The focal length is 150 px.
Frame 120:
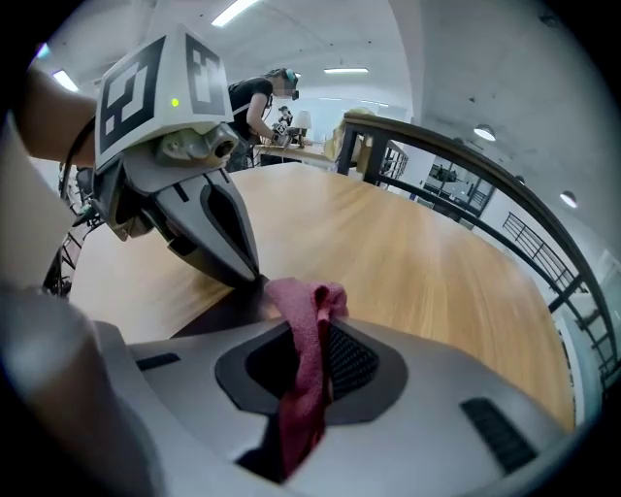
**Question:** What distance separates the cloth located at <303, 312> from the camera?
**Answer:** 8.9 cm

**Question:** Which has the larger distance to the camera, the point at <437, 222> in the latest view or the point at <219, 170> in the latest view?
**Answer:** The point at <437, 222> in the latest view

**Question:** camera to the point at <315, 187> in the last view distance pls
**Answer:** 38.1 cm

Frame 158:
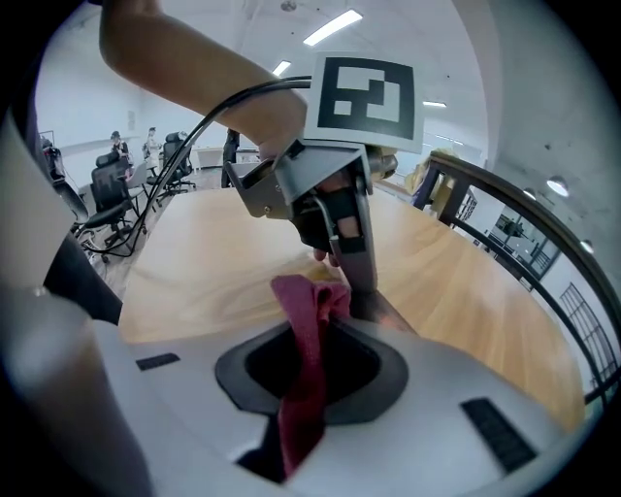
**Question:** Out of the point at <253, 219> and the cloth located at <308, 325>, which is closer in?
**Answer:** The cloth located at <308, 325>

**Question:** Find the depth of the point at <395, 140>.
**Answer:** 6.3 cm

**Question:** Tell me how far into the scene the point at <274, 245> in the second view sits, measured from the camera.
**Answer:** 19.1 cm

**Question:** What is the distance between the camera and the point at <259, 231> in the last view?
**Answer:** 21.1 cm

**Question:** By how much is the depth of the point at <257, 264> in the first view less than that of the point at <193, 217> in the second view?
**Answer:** 7.8 cm

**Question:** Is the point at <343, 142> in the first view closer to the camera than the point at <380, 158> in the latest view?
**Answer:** No

